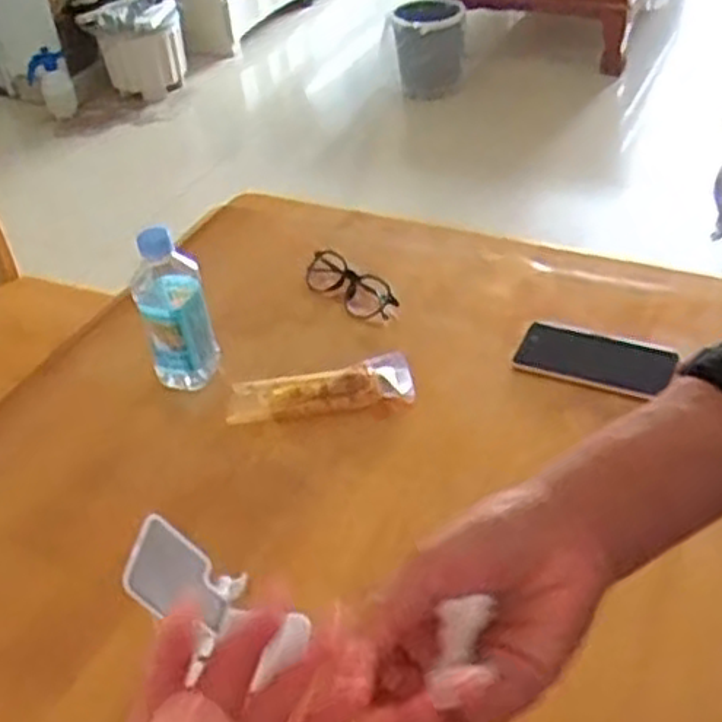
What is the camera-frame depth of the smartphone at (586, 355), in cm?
94.6
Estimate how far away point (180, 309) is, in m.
0.902
